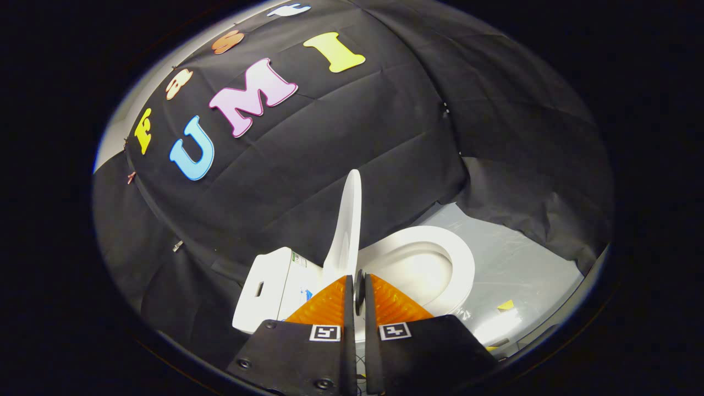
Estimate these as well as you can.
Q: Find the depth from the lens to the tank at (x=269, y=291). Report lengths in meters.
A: Somewhere near 0.404 m.
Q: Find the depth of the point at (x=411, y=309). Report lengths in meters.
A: Somewhere near 0.083 m.
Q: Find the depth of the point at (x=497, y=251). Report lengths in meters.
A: Somewhere near 0.750 m.
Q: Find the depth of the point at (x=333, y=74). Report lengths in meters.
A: Somewhere near 0.559 m.
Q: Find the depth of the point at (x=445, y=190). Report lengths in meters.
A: Somewhere near 1.048 m.
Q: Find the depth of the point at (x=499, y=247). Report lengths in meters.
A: Somewhere near 0.759 m.
